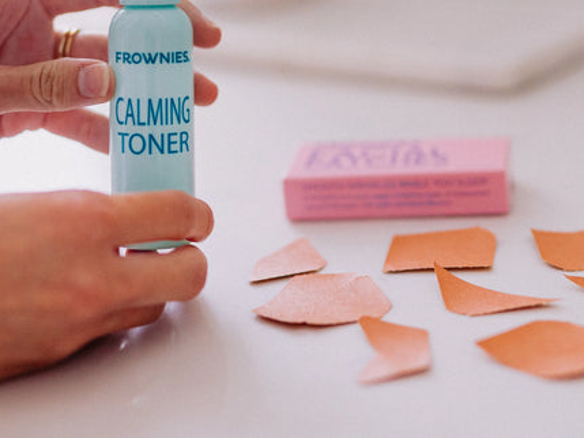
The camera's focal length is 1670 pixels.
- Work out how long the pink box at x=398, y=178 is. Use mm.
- That's around 96 mm.
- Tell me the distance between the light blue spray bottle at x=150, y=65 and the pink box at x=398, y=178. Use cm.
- The distance is about 14.4 cm.
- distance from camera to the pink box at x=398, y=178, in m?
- Around 0.716 m.
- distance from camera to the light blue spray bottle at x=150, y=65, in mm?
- Close to 626 mm.
